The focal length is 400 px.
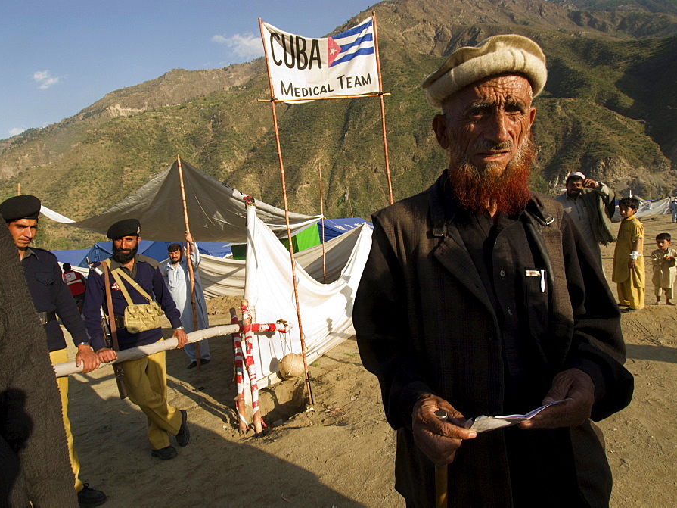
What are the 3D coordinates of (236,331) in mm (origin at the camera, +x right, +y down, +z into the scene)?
(-1034, 786, 4002)

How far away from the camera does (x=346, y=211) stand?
165 feet

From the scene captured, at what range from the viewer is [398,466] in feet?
4.55

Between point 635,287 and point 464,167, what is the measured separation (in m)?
6.26

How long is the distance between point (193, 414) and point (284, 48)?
13.9 ft

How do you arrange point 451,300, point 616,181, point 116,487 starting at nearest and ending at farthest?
1. point 451,300
2. point 116,487
3. point 616,181

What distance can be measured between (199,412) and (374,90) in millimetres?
4246

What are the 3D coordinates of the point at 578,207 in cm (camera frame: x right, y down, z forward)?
(291, -57, 493)

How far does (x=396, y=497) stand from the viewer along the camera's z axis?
9.22ft

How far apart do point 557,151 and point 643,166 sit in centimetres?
859

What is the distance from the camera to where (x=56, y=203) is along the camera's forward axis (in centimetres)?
5251

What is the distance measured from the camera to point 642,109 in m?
49.9

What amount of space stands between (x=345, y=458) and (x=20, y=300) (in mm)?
2894

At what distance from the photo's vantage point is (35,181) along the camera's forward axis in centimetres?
5964

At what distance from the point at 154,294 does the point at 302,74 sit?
8.98 ft

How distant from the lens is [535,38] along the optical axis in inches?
2677

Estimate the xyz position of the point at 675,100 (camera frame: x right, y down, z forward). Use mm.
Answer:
(39283, -17955, 47783)

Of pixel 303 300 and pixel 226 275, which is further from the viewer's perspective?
pixel 226 275

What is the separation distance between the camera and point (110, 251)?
13.4m

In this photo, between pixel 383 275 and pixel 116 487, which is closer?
pixel 383 275

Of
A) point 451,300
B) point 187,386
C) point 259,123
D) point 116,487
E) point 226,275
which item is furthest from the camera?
point 259,123

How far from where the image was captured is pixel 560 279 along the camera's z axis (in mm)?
1160

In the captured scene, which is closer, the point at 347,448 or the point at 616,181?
the point at 347,448
